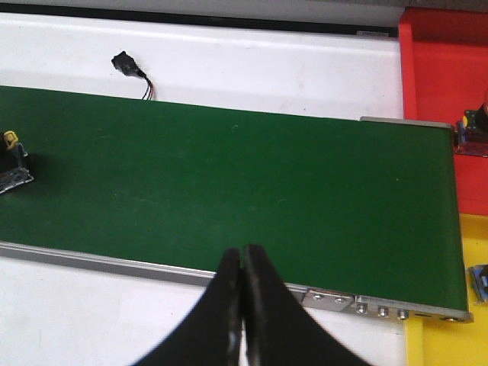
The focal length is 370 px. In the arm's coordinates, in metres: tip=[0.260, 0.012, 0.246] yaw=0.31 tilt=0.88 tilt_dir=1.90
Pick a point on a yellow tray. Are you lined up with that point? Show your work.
Yellow tray: pixel (436, 342)
Spot straight below the gripper: (258, 339)
Error right in the picture ~ 0.145 m
Error up in the picture ~ 0.002 m
Picture right, in the arm's axes = (cos(yaw), sin(yaw)) = (cos(0.31), sin(0.31)) = (0.952, 0.305)
Picture up, in the arm's axes = (-sin(yaw), cos(yaw)) = (-0.305, 0.952)
Move = error right * picture right + error up * picture up = 0.145 * (0.952, 0.305) + 0.002 * (-0.305, 0.952) = (0.137, 0.046) m
New position = tip + move = (0.260, 0.012) + (0.137, 0.046) = (0.397, 0.058) m
Length of the move = sqrt(0.137**2 + 0.046**2) = 0.145 m
Lined up (within 0.02 m)? 0.145 >= 0.02, so no
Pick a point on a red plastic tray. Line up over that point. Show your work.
Red plastic tray: pixel (443, 42)
Spot straight below the gripper: (258, 339)
Error right in the picture ~ 0.228 m
Error up in the picture ~ 0.325 m
Picture right, in the arm's axes = (cos(yaw), sin(yaw)) = (cos(0.31), sin(0.31)) = (0.952, 0.305)
Picture up, in the arm's axes = (-sin(yaw), cos(yaw)) = (-0.305, 0.952)
Move = error right * picture right + error up * picture up = 0.228 * (0.952, 0.305) + 0.325 * (-0.305, 0.952) = (0.118, 0.379) m
New position = tip + move = (0.260, 0.012) + (0.118, 0.379) = (0.378, 0.391) m
Length of the move = sqrt(0.118**2 + 0.379**2) = 0.397 m
Lined up already (within 0.02 m)? 0.397 >= 0.02, so no
